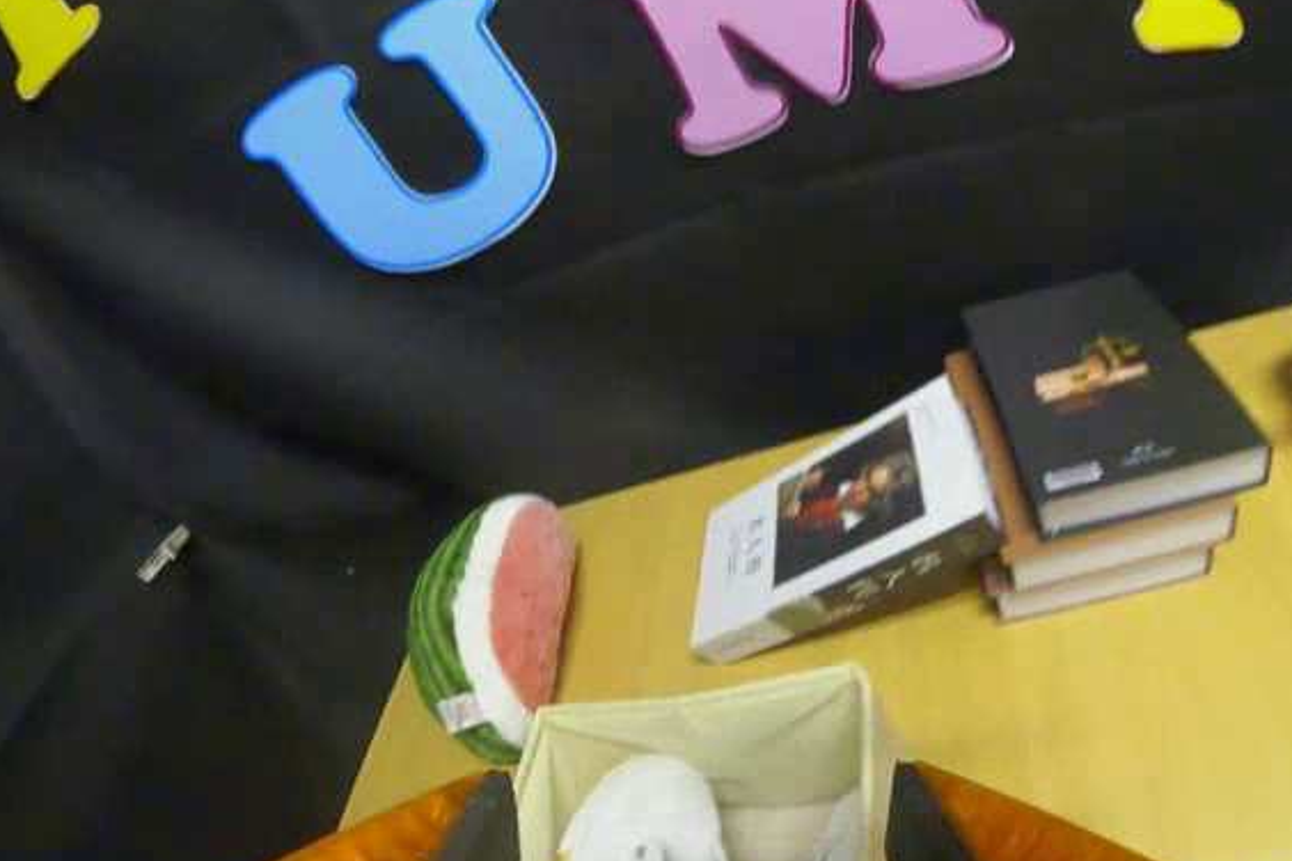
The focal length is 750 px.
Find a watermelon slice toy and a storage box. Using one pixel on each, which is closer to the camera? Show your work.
Watermelon slice toy: at (495, 621), depth ≈ 59.7 cm
Storage box: at (800, 720), depth ≈ 37.1 cm
Comparison: 37.1 < 59.7
Closer: storage box
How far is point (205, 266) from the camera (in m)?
0.738
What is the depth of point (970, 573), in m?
0.580
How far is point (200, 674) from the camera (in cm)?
88.5
